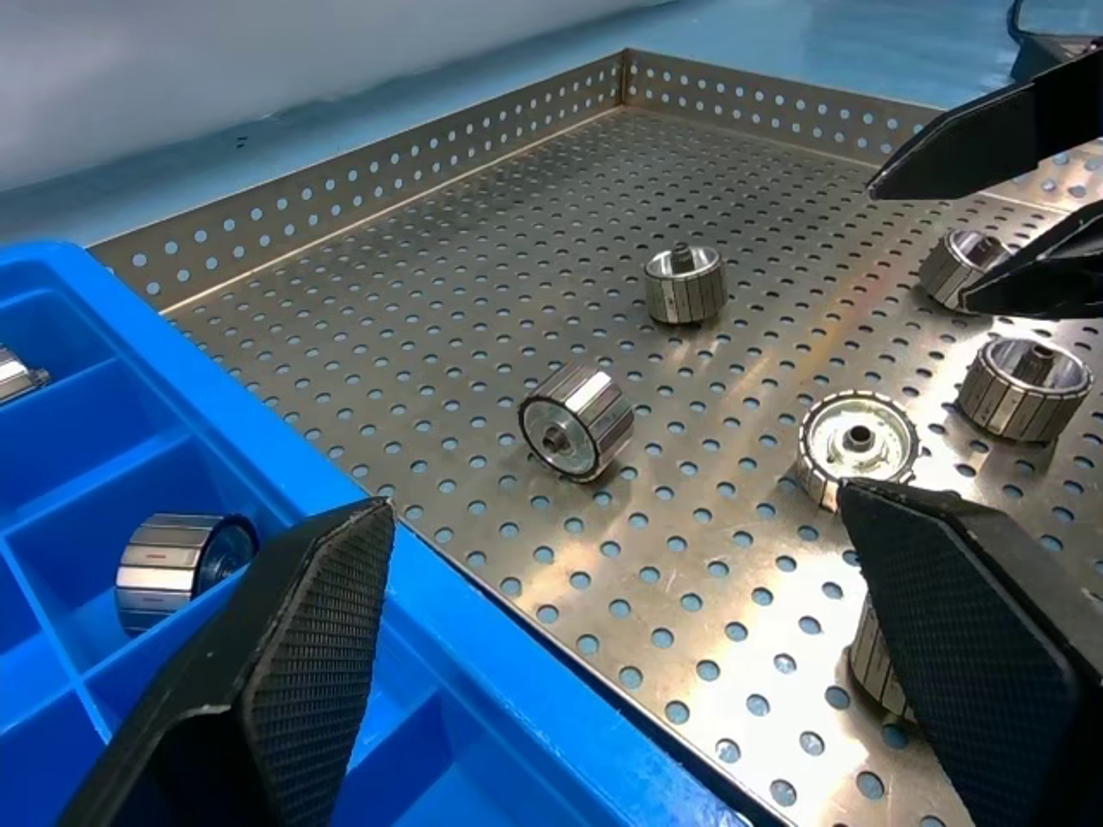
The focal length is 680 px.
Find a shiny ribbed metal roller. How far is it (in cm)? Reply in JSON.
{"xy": [178, 555], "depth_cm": 17.5}
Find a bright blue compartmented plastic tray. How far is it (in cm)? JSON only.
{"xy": [479, 731], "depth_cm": 13.6}
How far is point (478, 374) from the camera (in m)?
0.292
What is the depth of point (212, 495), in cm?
21.8
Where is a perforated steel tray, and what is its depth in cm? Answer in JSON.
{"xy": [392, 288], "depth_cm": 34.5}
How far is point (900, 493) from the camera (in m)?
0.089
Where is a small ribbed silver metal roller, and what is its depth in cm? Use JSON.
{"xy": [576, 414], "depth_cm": 22.3}
